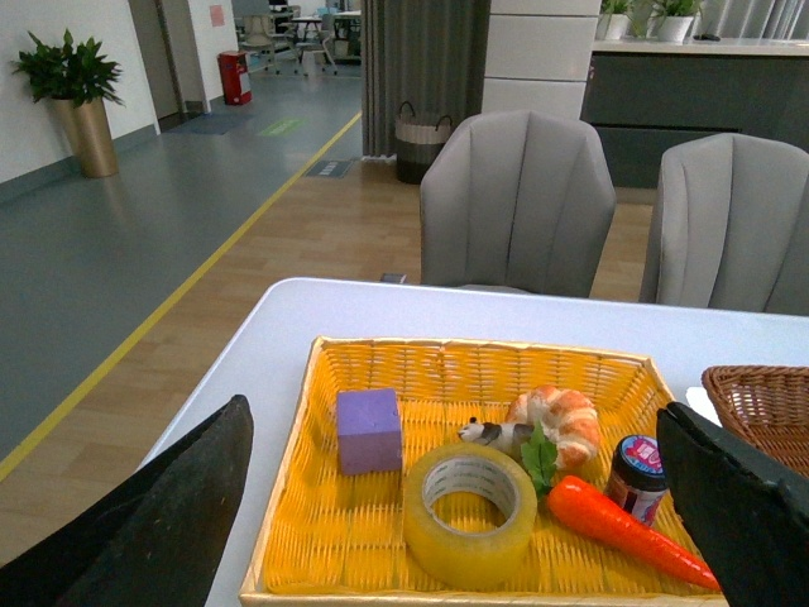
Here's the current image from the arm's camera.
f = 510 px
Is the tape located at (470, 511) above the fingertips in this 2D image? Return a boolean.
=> False.
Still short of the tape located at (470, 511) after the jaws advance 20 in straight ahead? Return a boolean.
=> false
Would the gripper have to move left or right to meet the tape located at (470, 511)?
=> Right.
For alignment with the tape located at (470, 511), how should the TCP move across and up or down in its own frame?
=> 2.1 in right / 12.8 in down.
